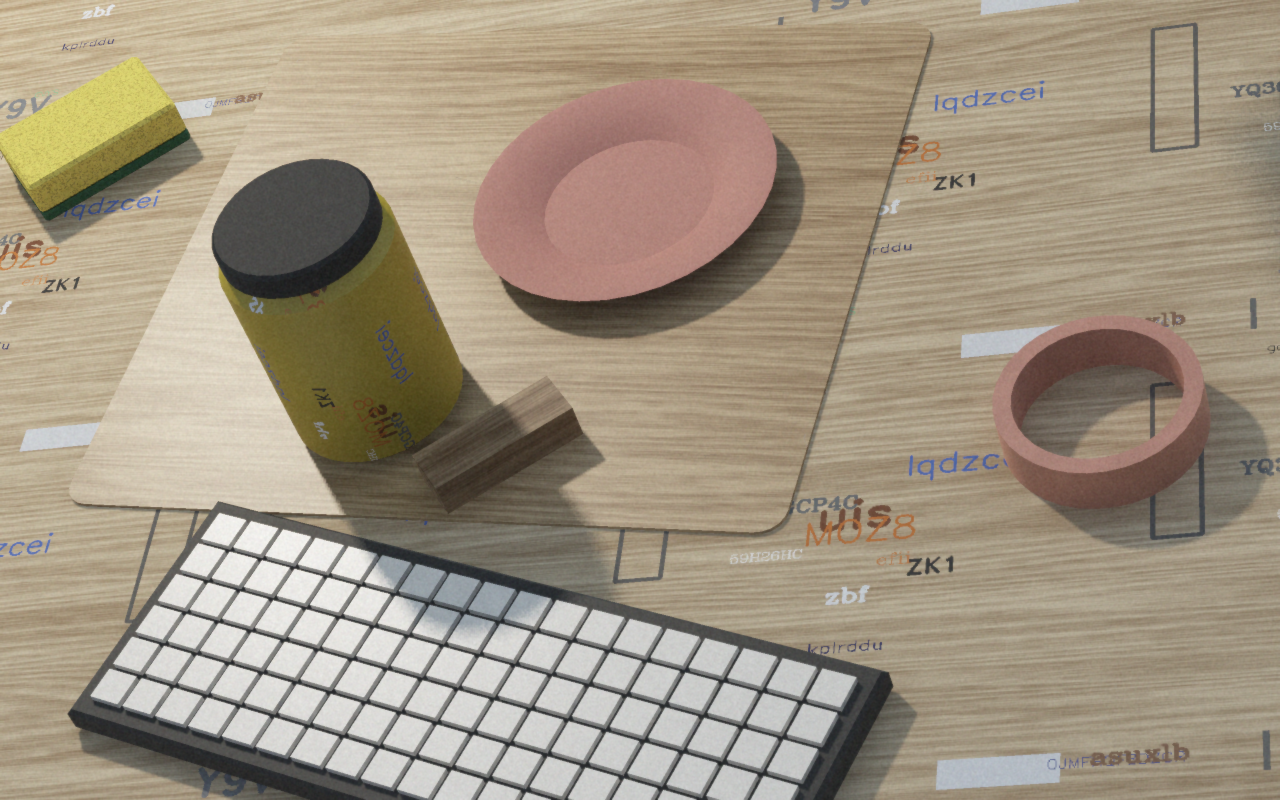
the keyboard @ [459, 682] to the plate @ [624, 190] straight line = 1.0 feet
the point at [1081, 505] to the block @ [497, 444] straight line = 0.9 feet
the point at [177, 705] to the point at [625, 661] straight line = 0.7 feet
the point at [640, 787] to the point at [807, 317] straight line = 0.9 feet
the point at [806, 761] to the point at [470, 41] straight line = 1.8 feet
farther from lens, the point at [806, 761] or the plate @ [624, 190] = the plate @ [624, 190]
